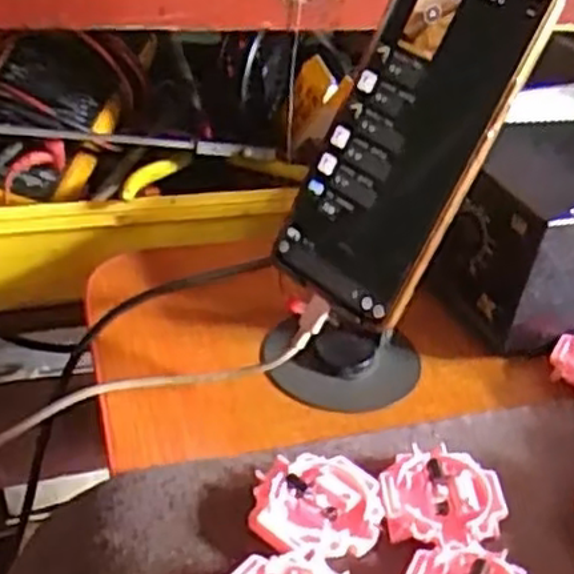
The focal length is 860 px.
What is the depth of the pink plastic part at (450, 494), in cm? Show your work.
Edge pixels: (381, 496), (504, 497)
Actual span ≈ 5.4 cm
Apparent span = √((504 − 381)² + (497 − 496)²) = 123 px
Depth = focal length × actual span / apparent span = 860 × 5.4 / 123 = 37.8 cm
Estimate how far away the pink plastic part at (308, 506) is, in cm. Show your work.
Edge pixels: (249, 514), (384, 514)
Actual span ≈ 5.6 cm
Apparent span = 384 − 249 = 135 px
Depth = focal length × actual span / apparent span = 860 × 5.6 / 135 = 35.7 cm
